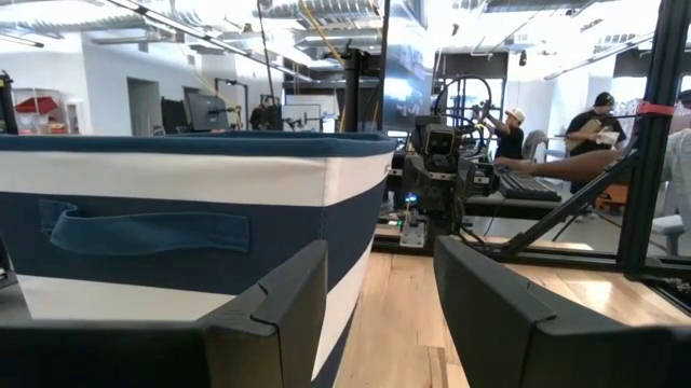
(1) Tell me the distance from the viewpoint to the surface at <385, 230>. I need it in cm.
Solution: 87.5 centimetres.
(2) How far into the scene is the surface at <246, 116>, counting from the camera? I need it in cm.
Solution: 555.2 centimetres.
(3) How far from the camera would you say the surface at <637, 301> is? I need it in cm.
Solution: 57.2 centimetres.
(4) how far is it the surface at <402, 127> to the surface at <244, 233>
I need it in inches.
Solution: 47.5 inches.
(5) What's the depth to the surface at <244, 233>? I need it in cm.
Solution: 21.2 centimetres.
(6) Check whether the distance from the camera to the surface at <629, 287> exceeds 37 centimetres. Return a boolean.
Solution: True
